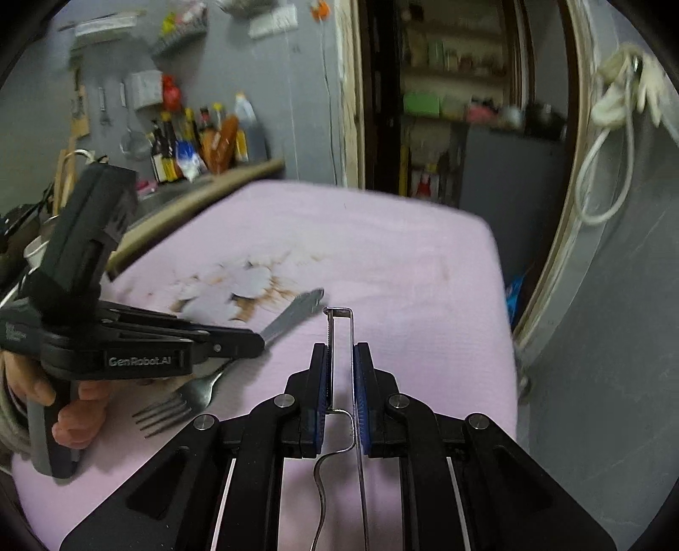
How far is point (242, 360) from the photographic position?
0.598 ft

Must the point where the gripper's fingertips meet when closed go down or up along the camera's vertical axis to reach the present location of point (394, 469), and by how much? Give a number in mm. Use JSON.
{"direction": "down", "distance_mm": 66}

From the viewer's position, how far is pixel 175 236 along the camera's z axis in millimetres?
365

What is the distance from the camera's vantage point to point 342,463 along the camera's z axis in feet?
0.394

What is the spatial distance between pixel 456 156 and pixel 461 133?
0.127 meters

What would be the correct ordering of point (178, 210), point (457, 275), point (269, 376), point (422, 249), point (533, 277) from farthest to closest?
point (533, 277) > point (178, 210) > point (422, 249) > point (457, 275) > point (269, 376)

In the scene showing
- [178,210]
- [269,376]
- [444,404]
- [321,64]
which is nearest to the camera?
[444,404]

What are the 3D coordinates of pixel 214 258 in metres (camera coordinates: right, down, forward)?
(-0.152, -0.031, 0.300)

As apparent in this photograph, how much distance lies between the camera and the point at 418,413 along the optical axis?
7.0 cm

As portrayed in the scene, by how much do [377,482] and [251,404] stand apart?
0.094 metres

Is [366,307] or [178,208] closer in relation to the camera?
[366,307]

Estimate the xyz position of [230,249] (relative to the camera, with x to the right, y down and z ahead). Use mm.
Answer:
(-138, -44, 316)

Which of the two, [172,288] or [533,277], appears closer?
[172,288]

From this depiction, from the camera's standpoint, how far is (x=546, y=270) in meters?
0.675

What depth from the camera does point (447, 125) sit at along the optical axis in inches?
59.46

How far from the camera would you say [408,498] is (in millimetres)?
44

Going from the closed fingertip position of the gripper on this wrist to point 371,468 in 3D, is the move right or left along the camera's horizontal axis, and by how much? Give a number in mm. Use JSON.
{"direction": "right", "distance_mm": 18}

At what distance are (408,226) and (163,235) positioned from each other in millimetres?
468

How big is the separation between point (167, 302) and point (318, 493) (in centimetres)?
23.2

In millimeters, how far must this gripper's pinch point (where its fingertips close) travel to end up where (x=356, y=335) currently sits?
69

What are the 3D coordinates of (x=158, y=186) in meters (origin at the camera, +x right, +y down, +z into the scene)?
(-0.659, -0.358, 0.748)

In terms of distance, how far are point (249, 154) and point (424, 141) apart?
1.463 meters

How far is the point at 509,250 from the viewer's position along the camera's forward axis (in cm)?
99.9

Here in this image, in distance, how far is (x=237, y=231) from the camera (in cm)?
35.4

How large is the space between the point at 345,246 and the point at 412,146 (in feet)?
5.888

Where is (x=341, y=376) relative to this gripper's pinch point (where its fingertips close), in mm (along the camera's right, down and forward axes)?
(2, 27, 42)

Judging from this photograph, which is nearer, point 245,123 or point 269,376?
point 269,376
